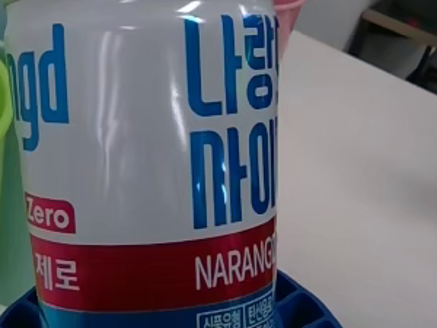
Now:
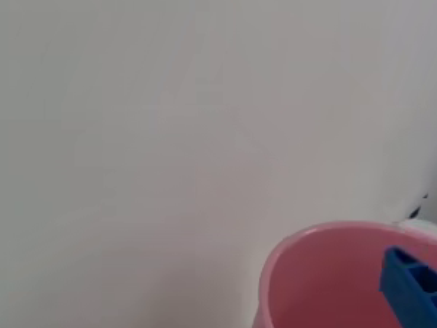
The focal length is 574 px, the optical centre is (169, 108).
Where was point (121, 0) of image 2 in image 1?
out of view
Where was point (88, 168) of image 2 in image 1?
out of view
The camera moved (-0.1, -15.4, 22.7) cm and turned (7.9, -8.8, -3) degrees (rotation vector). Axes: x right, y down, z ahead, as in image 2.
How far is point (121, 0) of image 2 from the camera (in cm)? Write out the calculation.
In image 1: out of view, so can't triangulate
Depth ≈ 27.0 cm
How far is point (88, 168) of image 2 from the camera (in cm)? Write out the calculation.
In image 1: out of view, so can't triangulate
Depth ≈ 30.3 cm
